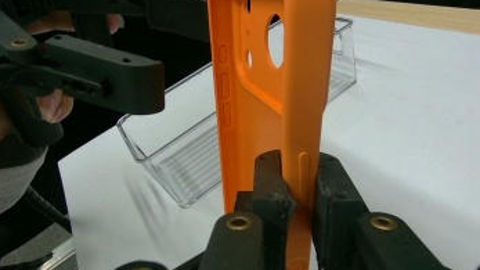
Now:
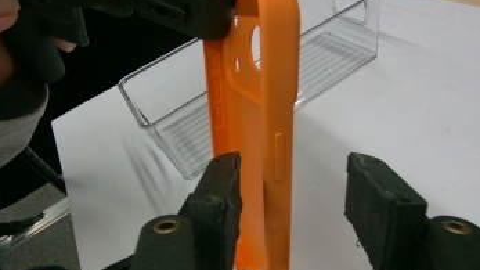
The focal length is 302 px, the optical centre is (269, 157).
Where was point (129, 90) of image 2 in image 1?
[127, 128]
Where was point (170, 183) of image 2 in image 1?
[168, 213]
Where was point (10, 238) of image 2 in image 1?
out of view
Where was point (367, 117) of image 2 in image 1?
[349, 138]
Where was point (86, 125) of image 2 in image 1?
[90, 163]
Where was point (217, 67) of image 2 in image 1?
moved
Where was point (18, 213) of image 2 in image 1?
[28, 254]
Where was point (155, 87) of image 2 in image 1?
[153, 124]
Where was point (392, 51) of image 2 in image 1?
[370, 76]
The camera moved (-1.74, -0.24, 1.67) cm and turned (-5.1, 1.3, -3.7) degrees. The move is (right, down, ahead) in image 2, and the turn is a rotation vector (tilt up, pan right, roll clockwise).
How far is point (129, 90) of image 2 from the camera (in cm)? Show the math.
In image 1: (127, 128)
Lens distortion: small
With the camera's turn undone = (127, 128) rotated by (5.1, -1.3, 3.7) degrees = (120, 90)
Parallax in x = 120 - 129 = -9 px, too small to triangulate
Estimated depth ≈ 28.9 cm
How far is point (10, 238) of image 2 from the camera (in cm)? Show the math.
In image 1: out of view, so can't triangulate
Estimated depth ≈ 109.3 cm
